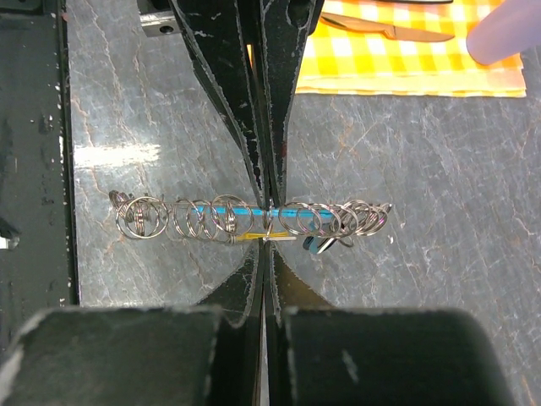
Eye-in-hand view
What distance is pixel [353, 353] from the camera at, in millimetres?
Approximately 32 millimetres.
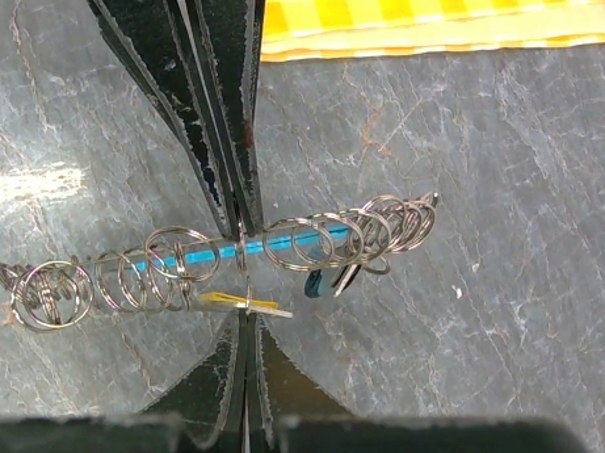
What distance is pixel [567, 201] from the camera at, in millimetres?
Approximately 446 millimetres.
